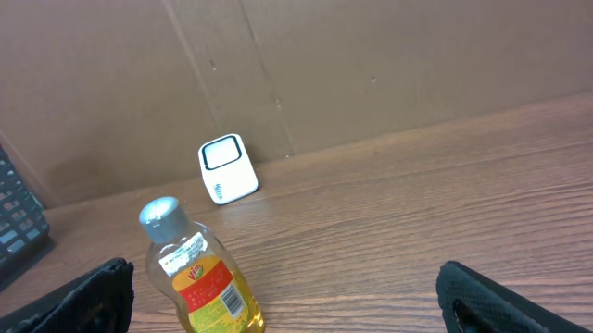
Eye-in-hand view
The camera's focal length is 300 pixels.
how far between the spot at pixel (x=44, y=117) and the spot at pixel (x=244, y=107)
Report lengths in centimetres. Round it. It's about 53 cm.
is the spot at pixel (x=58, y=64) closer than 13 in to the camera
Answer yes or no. no
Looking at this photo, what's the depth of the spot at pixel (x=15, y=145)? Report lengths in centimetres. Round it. The spot at pixel (x=15, y=145) sits about 80 cm away.
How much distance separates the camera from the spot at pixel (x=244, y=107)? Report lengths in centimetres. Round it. I'd estimate 63 cm.
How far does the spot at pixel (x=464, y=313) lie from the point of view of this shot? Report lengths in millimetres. Close to 81 mm.
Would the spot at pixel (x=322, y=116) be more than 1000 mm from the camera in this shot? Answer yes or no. no
